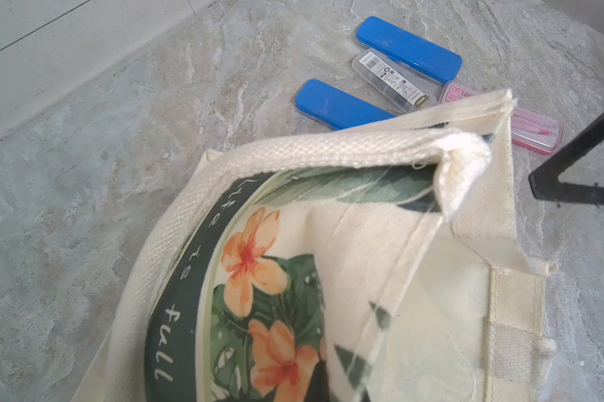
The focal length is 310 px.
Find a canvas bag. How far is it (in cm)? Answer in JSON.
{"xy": [286, 250], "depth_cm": 11.0}
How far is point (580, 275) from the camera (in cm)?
34.4
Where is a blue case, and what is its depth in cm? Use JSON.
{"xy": [423, 56], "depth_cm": 45.4}
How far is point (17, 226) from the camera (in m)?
0.36
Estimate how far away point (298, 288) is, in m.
0.10
